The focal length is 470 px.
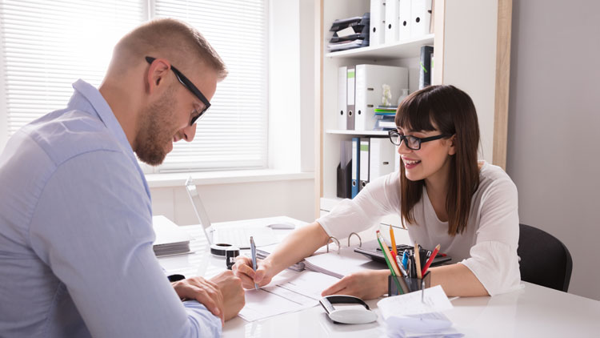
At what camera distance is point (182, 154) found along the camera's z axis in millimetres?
3521

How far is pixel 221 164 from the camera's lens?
367cm

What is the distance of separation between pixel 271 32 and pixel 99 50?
132cm

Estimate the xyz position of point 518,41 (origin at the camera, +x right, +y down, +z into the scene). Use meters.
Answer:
(1.05, -0.61, 2.26)

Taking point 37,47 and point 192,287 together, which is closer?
point 192,287

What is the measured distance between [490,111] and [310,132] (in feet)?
5.31

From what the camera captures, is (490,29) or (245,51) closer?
(490,29)

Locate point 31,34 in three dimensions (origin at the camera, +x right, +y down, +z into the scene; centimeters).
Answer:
(-169, -85, 296)

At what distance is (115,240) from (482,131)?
187 cm

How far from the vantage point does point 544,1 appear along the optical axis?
216cm

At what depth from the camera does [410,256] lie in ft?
3.33

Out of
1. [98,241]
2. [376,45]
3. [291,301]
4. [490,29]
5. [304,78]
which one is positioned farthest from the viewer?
[304,78]

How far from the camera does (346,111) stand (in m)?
2.78

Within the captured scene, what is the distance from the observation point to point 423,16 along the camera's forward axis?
7.37 ft

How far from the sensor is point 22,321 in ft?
2.52

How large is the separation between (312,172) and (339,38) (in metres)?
1.20

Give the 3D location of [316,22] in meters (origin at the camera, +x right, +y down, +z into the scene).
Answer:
(0.10, -0.86, 2.75)

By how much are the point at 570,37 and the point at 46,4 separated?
300 cm

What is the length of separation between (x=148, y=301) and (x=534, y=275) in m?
1.24

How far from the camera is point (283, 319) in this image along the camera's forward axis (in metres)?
1.02

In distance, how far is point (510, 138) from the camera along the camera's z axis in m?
2.32

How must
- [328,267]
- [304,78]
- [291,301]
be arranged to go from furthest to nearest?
[304,78] → [328,267] → [291,301]

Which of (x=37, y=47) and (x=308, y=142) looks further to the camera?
(x=308, y=142)
